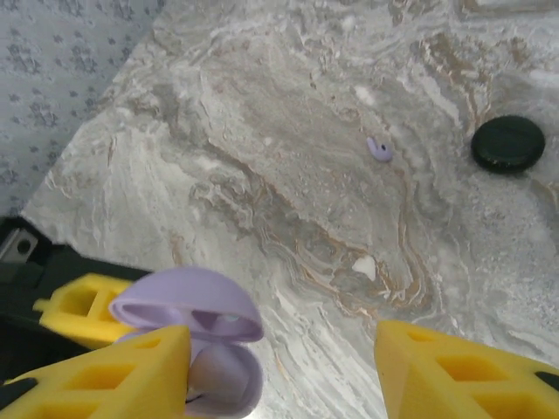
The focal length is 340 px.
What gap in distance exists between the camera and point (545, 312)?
23.1 centimetres

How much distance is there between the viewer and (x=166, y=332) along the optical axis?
0.09 metres

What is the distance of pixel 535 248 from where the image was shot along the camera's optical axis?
0.25 metres

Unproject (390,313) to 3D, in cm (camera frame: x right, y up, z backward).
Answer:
(8.8, -8.3, -27.0)

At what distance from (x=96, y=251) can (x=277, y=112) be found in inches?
11.47

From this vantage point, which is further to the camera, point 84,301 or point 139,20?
point 139,20

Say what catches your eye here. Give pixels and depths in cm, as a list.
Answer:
- black round disc (507,142): 26.1 cm
- case (205,353): 10.0 cm
- marble table (289,175): 35.7 cm

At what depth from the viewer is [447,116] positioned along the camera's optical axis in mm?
308

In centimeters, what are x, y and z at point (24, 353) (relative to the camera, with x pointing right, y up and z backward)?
(-9.5, -5.3, -12.5)

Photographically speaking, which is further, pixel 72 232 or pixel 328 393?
pixel 72 232

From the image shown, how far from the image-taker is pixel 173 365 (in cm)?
7.8

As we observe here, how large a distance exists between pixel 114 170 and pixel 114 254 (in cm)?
13.0

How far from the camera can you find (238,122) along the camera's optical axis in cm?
41.6

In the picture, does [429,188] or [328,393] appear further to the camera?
[429,188]

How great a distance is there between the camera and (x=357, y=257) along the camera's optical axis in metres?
0.30

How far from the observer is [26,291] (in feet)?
0.37

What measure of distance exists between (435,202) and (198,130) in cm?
29.8

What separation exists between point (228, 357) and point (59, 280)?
6.7cm
